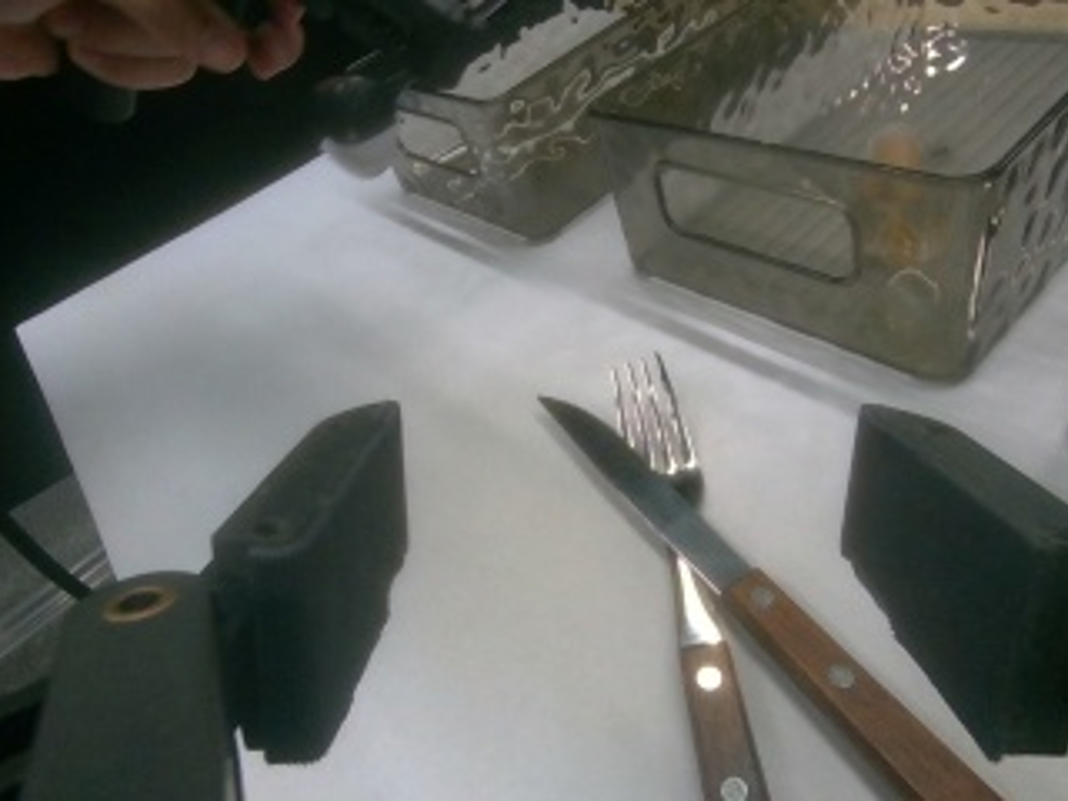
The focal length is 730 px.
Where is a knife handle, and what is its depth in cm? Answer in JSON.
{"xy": [832, 692], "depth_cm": 16.9}
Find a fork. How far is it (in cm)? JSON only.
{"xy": [652, 425], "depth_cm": 26.1}
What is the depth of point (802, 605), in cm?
19.8
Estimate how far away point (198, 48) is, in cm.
22.2
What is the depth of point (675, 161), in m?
0.26
